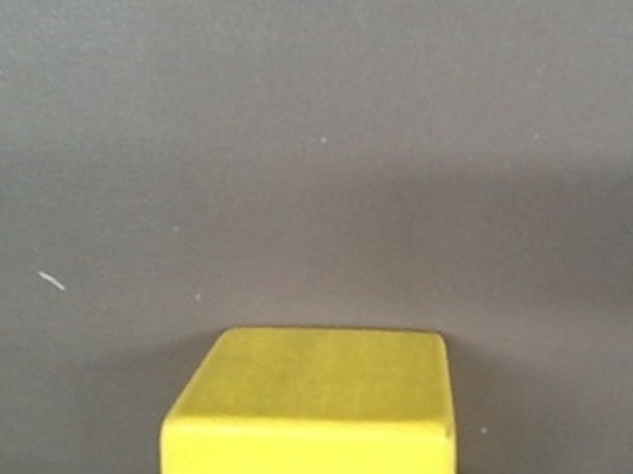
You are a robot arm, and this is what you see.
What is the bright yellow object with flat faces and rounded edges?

A block

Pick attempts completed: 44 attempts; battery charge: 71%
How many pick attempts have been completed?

44 attempts have been completed.

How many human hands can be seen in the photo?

None

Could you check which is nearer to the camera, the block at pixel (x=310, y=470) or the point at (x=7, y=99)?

the block at pixel (x=310, y=470)

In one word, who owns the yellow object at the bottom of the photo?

The photo can't show who owns it, so I can't tell.

